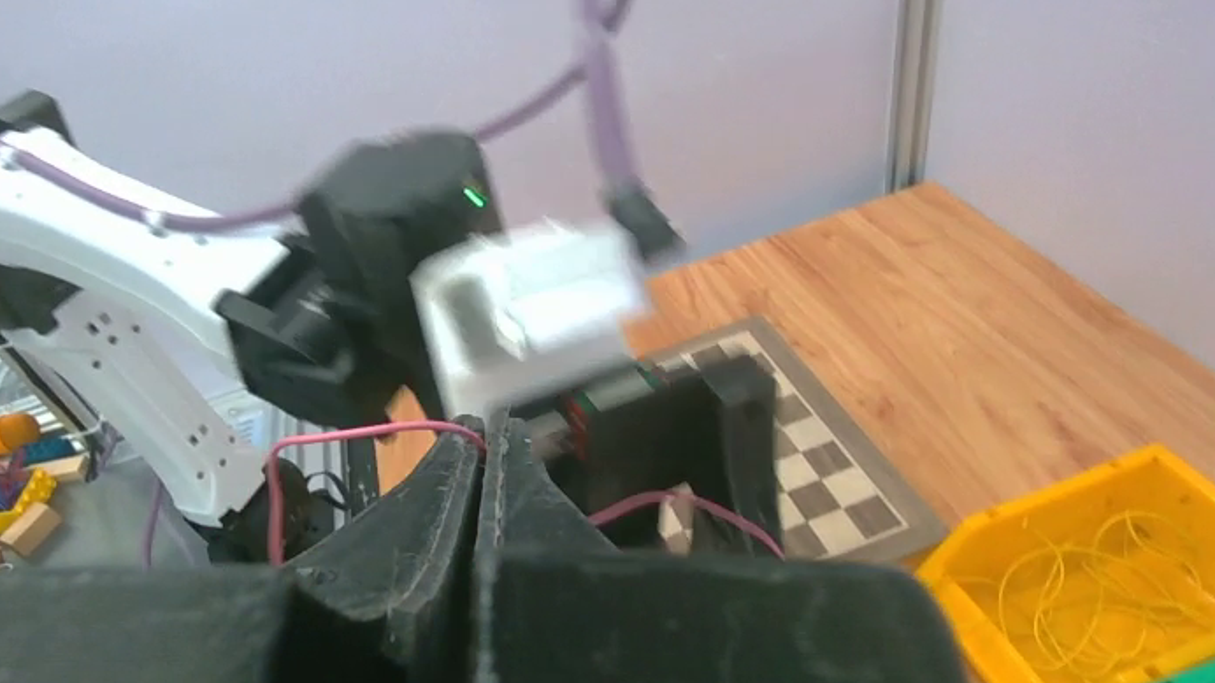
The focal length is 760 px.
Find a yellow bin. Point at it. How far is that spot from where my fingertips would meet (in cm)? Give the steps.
Where the fingertips would meet: pixel (480, 434), depth ~ 14.9 cm
Yellow bin: pixel (1094, 583), depth ~ 50.9 cm
Forward = object depth - fingertip depth = 50.9 - 14.9 = 36.0 cm
Right of the fingertips ~ 40.5 cm
Down from the fingertips ~ 14.6 cm
Straight-line distance = sqrt(forward**2 + right**2 + down**2) = sqrt(36.0**2 + 40.5**2 + 14.6**2) = 56.1 cm
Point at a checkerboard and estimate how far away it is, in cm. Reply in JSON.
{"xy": [855, 515], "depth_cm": 57.1}
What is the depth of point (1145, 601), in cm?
49.0
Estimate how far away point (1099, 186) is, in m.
0.656
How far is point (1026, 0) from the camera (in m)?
0.668
